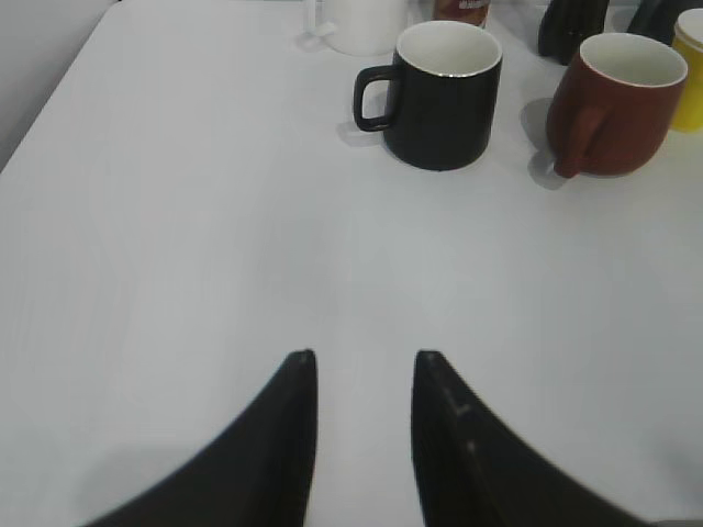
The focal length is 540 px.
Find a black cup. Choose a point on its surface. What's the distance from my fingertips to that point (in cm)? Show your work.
Where the fingertips would meet: at (363, 404), depth ≈ 12.0 cm
Black cup: at (443, 76), depth ≈ 37.5 cm
Forward = object depth - fingertip depth = 37.5 - 12.0 = 25.5 cm
Right of the fingertips ≈ 6.1 cm
Down from the fingertips ≈ -15.3 cm
Distance = √(forward² + right² + down²) = √(25.5² + 6.1² + (-15.3)²) = 30.4 cm
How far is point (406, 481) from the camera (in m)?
0.273
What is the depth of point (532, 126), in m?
0.479
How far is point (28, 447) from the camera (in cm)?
28.0
